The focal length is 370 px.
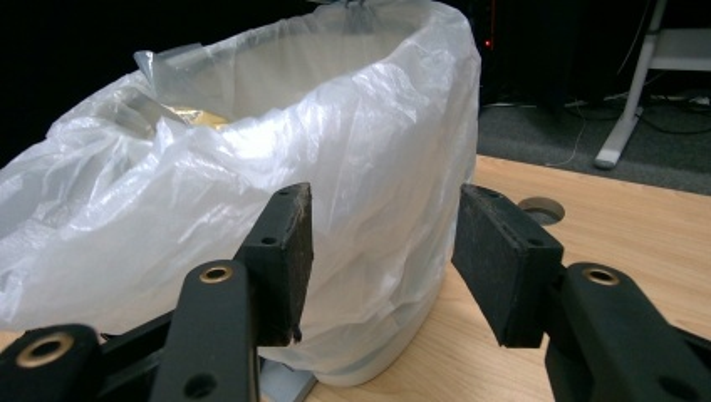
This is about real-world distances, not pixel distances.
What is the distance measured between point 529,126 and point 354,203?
68.66 inches

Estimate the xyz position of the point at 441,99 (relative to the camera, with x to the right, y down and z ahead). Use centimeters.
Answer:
(4.0, -4.7, 16.8)

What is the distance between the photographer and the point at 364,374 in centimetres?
28.5

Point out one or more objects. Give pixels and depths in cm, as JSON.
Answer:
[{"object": "liner", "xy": [361, 168], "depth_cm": 14.4}]

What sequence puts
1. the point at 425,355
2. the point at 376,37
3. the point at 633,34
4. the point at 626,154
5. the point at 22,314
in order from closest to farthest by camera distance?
1. the point at 22,314
2. the point at 376,37
3. the point at 425,355
4. the point at 626,154
5. the point at 633,34

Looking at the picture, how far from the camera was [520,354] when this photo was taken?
29.1 centimetres

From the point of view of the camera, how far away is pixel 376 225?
0.548ft

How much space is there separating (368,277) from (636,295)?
0.134m

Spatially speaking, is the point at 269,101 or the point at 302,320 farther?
the point at 269,101

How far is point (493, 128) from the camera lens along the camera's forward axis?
5.641 feet

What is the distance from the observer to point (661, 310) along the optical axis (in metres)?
0.294

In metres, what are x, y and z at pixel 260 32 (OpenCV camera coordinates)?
(-0.080, -0.143, 0.308)

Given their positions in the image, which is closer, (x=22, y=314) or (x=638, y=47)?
(x=22, y=314)

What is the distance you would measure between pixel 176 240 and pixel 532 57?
172.2 cm

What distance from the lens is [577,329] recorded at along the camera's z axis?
0.201 feet

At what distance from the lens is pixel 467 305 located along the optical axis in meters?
0.335

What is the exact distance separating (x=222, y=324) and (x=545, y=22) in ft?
5.421

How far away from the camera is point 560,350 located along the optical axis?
6.9cm
